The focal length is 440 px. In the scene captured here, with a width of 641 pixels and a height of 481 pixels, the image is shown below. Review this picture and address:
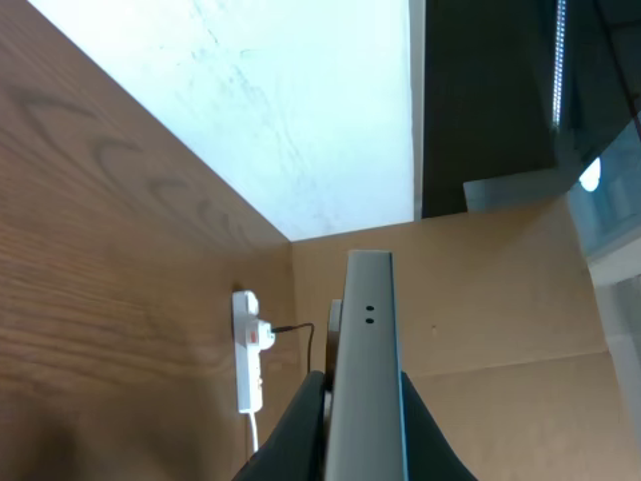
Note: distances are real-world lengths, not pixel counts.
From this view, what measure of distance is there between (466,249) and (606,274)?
2.25m

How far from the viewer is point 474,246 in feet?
3.66

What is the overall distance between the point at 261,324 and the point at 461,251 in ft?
2.00

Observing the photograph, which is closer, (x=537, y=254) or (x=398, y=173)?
(x=398, y=173)

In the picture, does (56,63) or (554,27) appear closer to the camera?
(56,63)

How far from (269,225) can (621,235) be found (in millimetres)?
2056

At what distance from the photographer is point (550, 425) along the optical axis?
0.96m

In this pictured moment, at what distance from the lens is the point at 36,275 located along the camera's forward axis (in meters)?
0.39

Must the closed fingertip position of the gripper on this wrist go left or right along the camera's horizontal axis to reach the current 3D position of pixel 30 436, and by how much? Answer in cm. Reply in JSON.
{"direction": "left", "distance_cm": 23.2}

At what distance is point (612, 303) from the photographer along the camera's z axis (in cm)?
302.6

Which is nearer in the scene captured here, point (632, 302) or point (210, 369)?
point (210, 369)

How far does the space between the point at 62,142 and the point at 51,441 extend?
26.9cm

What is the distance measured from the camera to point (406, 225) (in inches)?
46.62

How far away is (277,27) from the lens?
0.48 metres

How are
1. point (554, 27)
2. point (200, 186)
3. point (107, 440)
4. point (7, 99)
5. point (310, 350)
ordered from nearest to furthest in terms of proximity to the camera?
point (7, 99) < point (107, 440) < point (554, 27) < point (200, 186) < point (310, 350)

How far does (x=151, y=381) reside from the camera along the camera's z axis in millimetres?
518

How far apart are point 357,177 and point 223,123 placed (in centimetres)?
31.9

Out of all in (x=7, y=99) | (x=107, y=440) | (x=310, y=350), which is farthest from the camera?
(x=310, y=350)

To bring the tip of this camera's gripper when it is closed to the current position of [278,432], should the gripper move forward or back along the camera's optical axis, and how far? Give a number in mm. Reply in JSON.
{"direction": "back", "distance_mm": 28}

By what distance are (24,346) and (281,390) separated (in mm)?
682

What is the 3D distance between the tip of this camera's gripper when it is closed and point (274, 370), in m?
0.90

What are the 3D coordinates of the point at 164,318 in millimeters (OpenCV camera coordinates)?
(-195, 99, 567)

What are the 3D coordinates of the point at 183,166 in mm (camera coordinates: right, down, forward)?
(-207, -113, 683)

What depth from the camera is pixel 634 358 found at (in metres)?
2.89

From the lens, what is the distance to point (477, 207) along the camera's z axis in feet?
3.75

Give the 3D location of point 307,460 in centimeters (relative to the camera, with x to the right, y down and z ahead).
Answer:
(-0.2, 3.1, 6.2)

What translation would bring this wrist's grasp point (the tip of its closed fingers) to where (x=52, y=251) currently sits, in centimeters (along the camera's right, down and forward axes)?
(-24.5, -2.4, 31.1)
